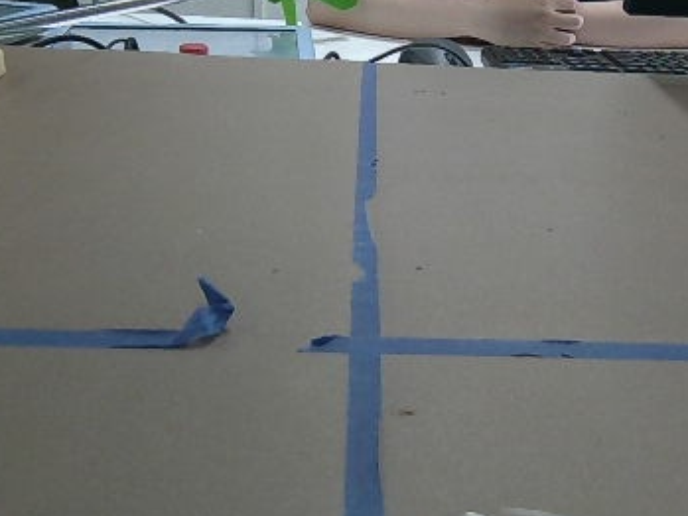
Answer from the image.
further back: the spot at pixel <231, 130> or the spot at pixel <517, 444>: the spot at pixel <231, 130>
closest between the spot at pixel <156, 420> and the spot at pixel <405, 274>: the spot at pixel <156, 420>
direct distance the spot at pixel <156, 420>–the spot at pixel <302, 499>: 5.3 centimetres
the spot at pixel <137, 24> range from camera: 108.6 centimetres
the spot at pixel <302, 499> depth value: 23.7 centimetres
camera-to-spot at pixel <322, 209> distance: 40.8 centimetres
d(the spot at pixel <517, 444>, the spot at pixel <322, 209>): 17.8 centimetres
